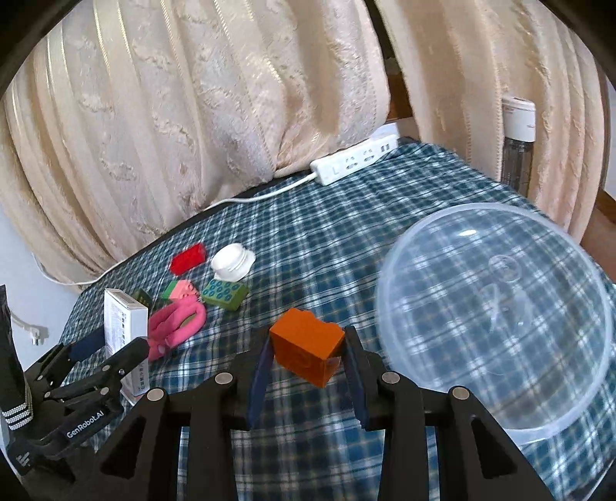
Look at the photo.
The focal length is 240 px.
What is the depth value of pixel (305, 428)?
A) 2.9in B) 5.8in
B
What distance separates pixel (295, 134) from the camera?
A) 75.3in B) 36.0in C) 17.2in D) 8.2in
C
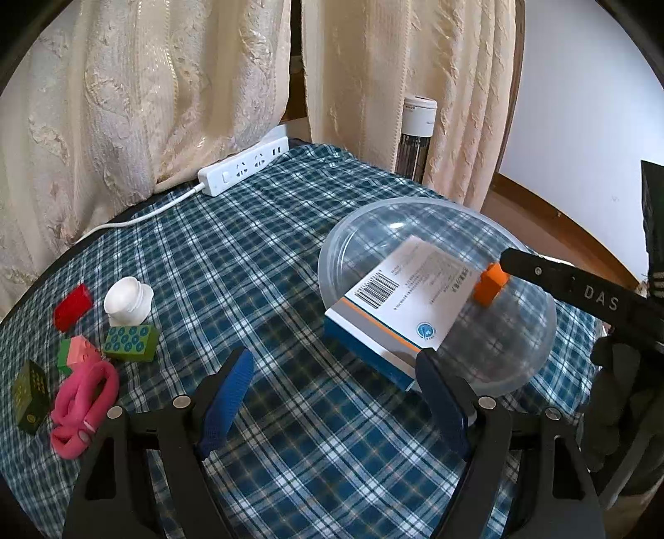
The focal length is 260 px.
What is the depth value of pixel (231, 480)?
A) 2.7in B) 4.7in
B
What distance separates pixel (247, 484) from the camera?
A) 1.7in B) 7.7in C) 2.9in D) 4.7in
D
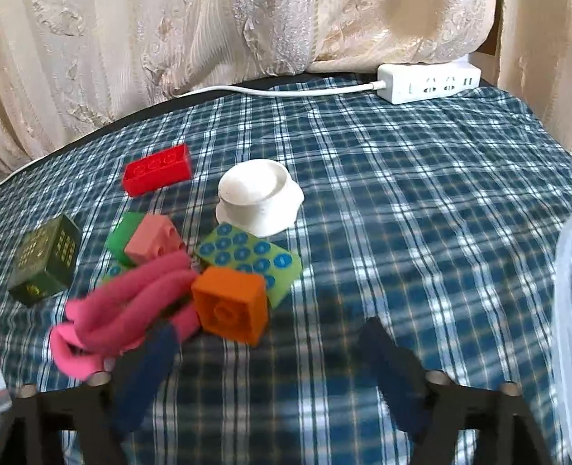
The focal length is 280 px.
What is the depth value of pixel (393, 120)?
A) 6.9in B) 10.5in C) 3.0in D) 4.6in
B
What distance separates pixel (405, 179) from the camera?
A) 8.1in B) 13.0in C) 5.0in
A
